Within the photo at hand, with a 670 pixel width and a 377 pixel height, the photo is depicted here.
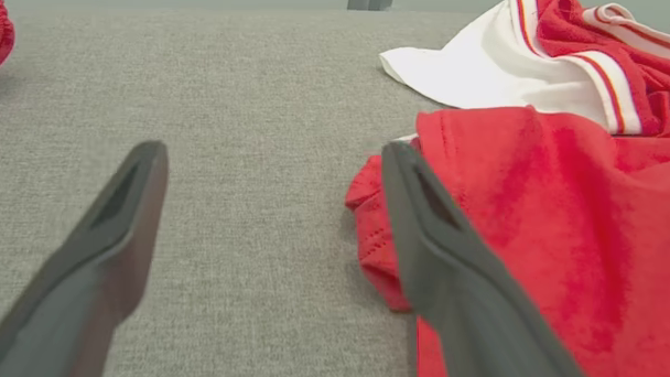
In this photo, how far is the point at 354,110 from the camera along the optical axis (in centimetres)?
31.3

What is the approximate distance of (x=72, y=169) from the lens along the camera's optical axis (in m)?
0.25

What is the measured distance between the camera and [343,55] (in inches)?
14.48

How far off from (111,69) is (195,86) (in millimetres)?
57

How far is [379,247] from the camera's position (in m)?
0.21

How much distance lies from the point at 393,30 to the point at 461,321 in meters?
0.37

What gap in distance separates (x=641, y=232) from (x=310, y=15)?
0.29m

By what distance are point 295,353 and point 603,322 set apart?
113 mm

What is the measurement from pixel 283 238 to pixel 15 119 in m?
0.16

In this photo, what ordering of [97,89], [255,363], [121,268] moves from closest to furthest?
[121,268] → [255,363] → [97,89]

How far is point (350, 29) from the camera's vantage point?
0.41m

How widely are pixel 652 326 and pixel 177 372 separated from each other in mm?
171

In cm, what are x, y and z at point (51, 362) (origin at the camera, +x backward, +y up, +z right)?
(-6.3, -2.1, -3.4)

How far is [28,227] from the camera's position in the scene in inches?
8.59

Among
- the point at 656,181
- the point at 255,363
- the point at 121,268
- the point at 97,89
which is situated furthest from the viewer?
the point at 97,89

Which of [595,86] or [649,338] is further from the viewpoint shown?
[595,86]

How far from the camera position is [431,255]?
8.8cm

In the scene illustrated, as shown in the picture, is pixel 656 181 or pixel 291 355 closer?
pixel 291 355

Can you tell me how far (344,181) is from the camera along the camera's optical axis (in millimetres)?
268

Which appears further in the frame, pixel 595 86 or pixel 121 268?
pixel 595 86

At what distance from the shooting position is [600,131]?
27.3 cm

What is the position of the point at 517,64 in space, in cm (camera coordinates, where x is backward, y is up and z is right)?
(-35.1, 7.8, 11.4)

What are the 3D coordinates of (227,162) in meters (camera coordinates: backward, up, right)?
(-0.266, 0.013, -0.053)
